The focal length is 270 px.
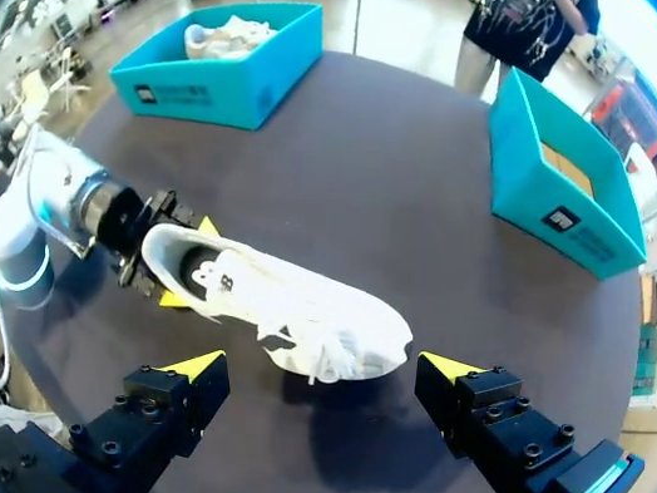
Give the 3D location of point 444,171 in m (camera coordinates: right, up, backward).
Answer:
(0.188, 0.124, -0.389)

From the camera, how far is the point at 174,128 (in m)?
0.41

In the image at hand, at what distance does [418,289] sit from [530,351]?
22.0 centimetres

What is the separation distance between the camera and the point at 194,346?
284 mm

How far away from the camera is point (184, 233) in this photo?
0.24m

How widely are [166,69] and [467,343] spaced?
0.61 meters

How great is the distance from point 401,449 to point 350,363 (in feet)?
0.54

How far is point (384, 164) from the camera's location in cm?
38.7

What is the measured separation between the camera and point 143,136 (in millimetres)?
412

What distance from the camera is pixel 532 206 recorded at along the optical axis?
30.6cm

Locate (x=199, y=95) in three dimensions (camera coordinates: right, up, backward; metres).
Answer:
(-0.212, 0.255, -0.352)

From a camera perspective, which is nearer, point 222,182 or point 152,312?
point 152,312

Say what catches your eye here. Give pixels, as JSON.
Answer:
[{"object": "empty teal shoebox", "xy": [563, 178]}]

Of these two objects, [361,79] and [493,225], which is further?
[361,79]

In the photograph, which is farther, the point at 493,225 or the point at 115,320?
the point at 493,225

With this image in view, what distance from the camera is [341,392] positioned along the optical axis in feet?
0.90

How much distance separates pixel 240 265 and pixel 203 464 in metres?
0.28

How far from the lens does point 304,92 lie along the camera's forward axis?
0.45 meters
